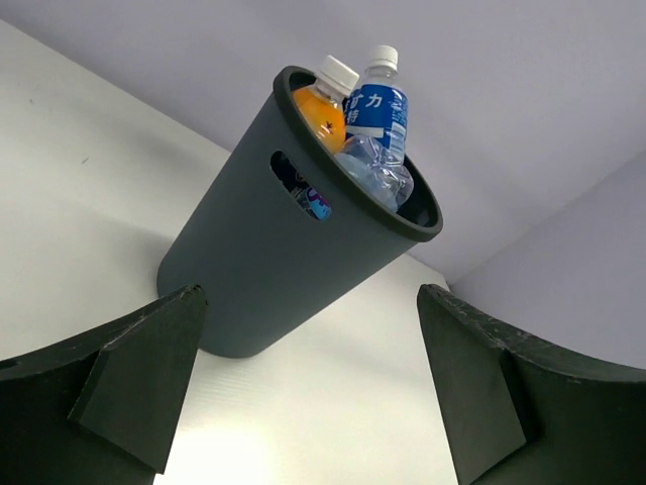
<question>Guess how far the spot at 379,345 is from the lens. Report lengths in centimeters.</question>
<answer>The distance from the camera to the spot at 379,345 is 61 cm.</answer>
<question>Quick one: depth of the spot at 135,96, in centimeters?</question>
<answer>The camera is separated from the spot at 135,96 by 62 cm.</answer>
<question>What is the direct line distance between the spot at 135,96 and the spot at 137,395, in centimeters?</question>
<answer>The Euclidean distance from the spot at 135,96 to the spot at 137,395 measures 64 cm.</answer>
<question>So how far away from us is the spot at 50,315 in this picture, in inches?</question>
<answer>The camera sees the spot at 50,315 at a depth of 13 in.</answer>
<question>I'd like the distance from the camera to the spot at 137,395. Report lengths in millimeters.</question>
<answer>The spot at 137,395 is at a depth of 97 mm.</answer>
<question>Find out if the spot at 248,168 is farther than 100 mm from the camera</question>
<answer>yep</answer>
